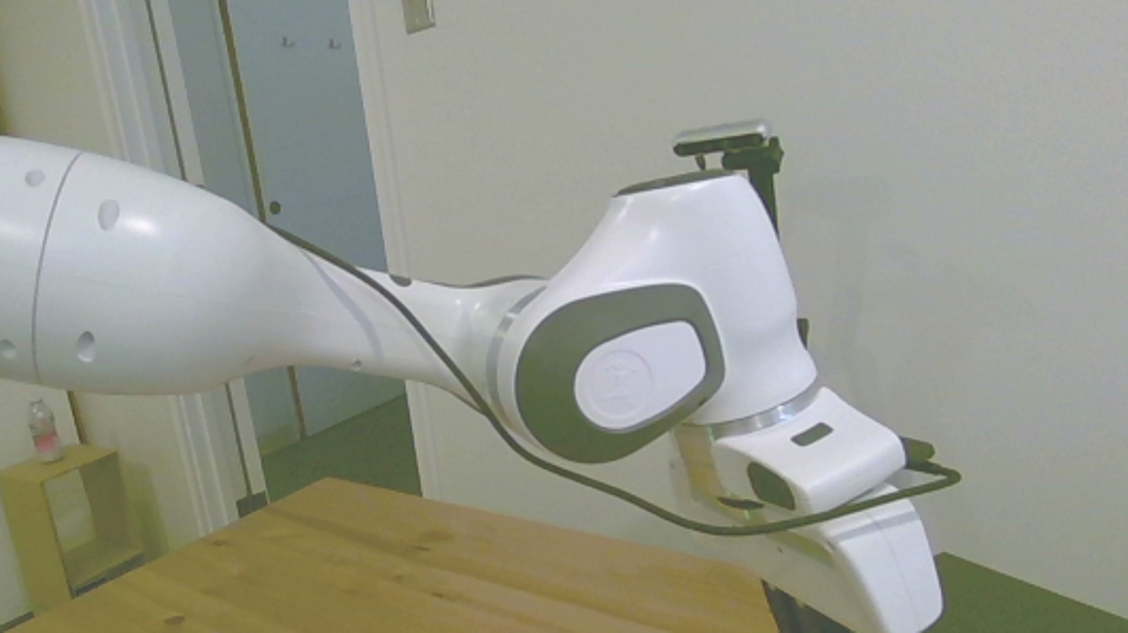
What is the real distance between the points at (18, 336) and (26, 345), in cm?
0.5
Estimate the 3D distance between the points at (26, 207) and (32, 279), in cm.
2.9
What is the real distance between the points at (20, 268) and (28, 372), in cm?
5.0
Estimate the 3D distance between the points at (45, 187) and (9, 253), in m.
0.032
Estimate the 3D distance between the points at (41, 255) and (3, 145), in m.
0.054
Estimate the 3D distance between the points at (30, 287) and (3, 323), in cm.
2.0
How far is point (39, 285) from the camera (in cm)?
34.3
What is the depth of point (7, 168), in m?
0.339
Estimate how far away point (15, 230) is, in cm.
33.0
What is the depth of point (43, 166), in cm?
34.6
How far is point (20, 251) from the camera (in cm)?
33.1
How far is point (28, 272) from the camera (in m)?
0.332
